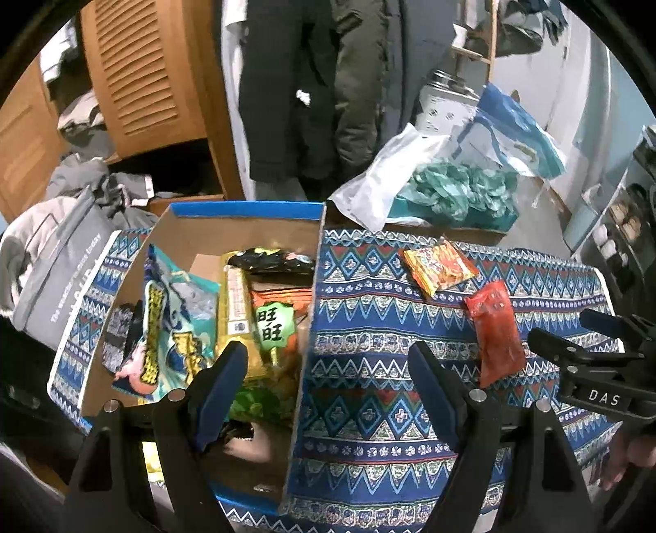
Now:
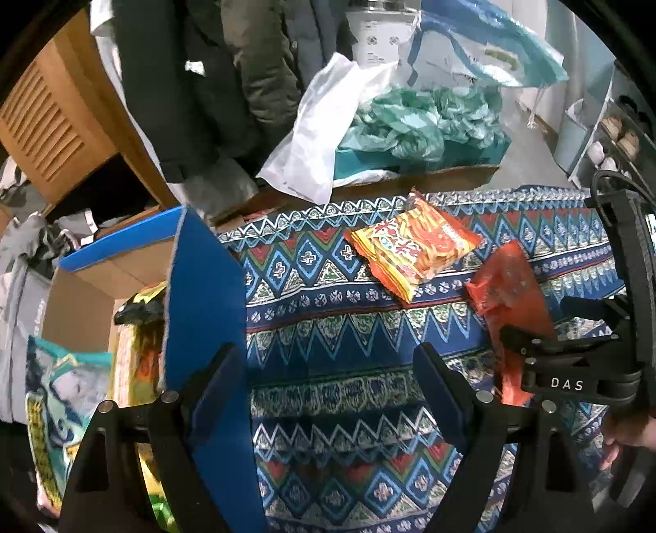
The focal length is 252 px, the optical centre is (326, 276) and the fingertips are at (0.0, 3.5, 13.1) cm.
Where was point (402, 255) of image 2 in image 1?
[432, 269]
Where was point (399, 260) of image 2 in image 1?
[429, 271]
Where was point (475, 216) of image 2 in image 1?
[478, 260]
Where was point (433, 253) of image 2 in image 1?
[449, 272]
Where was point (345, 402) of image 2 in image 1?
[386, 346]
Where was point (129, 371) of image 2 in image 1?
[243, 295]
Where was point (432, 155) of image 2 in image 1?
[458, 215]
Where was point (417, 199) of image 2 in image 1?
[445, 240]
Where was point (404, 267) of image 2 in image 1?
[432, 276]
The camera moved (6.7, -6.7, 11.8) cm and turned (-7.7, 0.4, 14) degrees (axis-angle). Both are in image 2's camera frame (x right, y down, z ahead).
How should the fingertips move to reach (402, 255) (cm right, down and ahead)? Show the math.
In image 1: (432, 269)
Lens distortion: small
Corrected for the turn = (432, 269) rotated by (7.7, -0.4, -14) degrees = (423, 209)
Disparity in y = 209 - 255 = -46 px
Pixels from centre = 209 - 276 = -67 px
Depth = (focal length * move down - pixels from centre * move ahead) / disparity = (252 * (-6.7) - (-67) * 11.8) / (-46) = (-1688.4 - (-790.6)) / (-46) = -897.8 / (-46) = 19.5 cm
Right of the camera: about 6.1 cm
Down from the camera: about -1.7 cm
From the fingertips = (right, down, depth) - fingertips = (6.1, -1.7, 19.5) - (0.0, 3.5, 13.1) = (6.1, -5.2, 6.4) cm
Between the fingers? no
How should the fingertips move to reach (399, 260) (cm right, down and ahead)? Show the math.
In image 1: (429, 271)
Lens distortion: small
Corrected for the turn = (429, 271) rotated by (7.7, -0.4, -14) degrees = (420, 212)
Disparity in y = 212 - 260 = -48 px
Pixels from centre = 212 - 276 = -64 px
Depth = (focal length * move down - pixels from centre * move ahead) / disparity = (252 * (-6.7) - (-64) * 11.8) / (-48) = (-1688.4 - (-755.2)) / (-48) = -933.2 / (-48) = 19.4 cm
Right of the camera: about 5.8 cm
Down from the camera: about -1.3 cm
From the fingertips = (right, down, depth) - fingertips = (5.8, -1.3, 19.4) - (0.0, 3.5, 13.1) = (5.8, -4.8, 6.3) cm
Between the fingers? no
